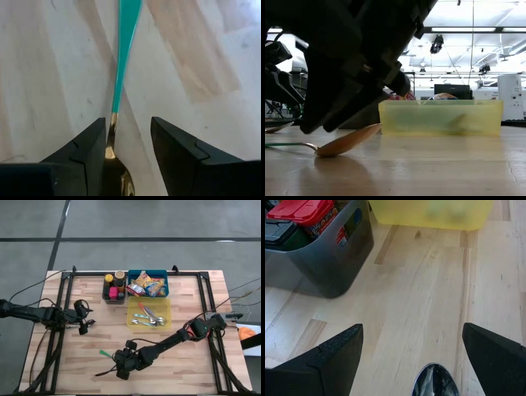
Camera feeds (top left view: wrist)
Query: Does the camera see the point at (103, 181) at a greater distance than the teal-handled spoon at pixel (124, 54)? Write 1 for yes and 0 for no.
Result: 0
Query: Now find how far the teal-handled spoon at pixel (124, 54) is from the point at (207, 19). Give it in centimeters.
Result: 7.8 centimetres.
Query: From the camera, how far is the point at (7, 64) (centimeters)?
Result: 13.4 centimetres.
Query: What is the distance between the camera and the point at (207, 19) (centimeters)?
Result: 15.6 centimetres.
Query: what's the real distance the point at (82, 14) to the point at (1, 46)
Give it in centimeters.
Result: 7.2 centimetres.
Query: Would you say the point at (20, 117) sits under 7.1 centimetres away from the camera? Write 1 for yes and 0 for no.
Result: 0
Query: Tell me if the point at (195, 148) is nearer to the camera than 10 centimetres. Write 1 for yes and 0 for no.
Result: 1
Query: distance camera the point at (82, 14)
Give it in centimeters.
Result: 15.0 centimetres.
